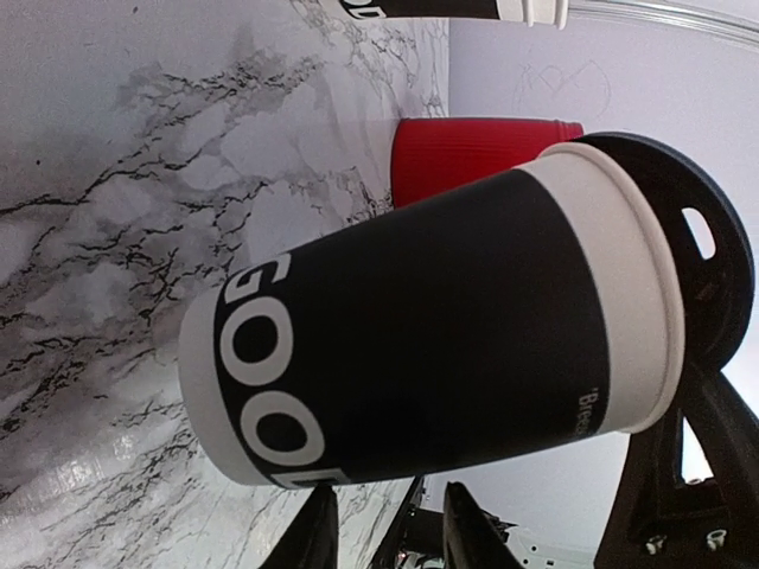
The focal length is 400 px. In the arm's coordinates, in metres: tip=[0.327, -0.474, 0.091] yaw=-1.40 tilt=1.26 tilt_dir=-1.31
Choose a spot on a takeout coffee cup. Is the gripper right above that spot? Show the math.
Takeout coffee cup: at (439, 332)
Where the gripper would land: (164, 428)
Offset right in the image ≈ -0.001 m
Offset up in the image ≈ 0.049 m
Image right, in the arm's axes = (cos(yaw), sin(yaw)) = (cos(-1.40), sin(-1.40)) = (0.170, -0.985)
Image up, in the arm's axes = (-sin(yaw), cos(yaw)) = (0.985, 0.170)
Move = offset right × image right + offset up × image up = -0.001 × (0.170, -0.985) + 0.049 × (0.985, 0.170) = (0.048, 0.009) m
Target = tip + move = (0.327, -0.474) + (0.048, 0.009) = (0.375, -0.465) m
Distance to move = √(0.048² + 0.009²) = 0.049 m
Lined up (within 0.02 m)? 0.049 ≥ 0.02, so no
